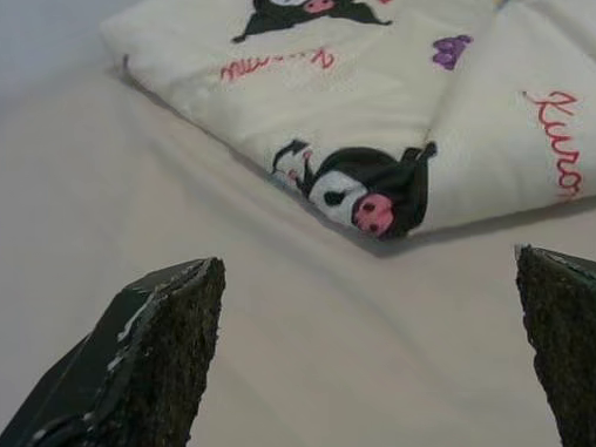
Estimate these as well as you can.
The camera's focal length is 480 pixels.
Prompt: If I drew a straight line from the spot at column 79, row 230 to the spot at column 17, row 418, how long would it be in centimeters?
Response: 51.5

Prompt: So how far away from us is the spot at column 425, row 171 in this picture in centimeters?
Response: 40.7

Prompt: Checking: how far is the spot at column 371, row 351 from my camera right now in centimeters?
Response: 40.0

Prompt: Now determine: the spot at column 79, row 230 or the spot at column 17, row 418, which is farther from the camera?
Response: spot at column 79, row 230

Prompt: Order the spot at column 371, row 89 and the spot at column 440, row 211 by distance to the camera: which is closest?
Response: spot at column 440, row 211

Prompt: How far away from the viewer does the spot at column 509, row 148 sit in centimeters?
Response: 40.4

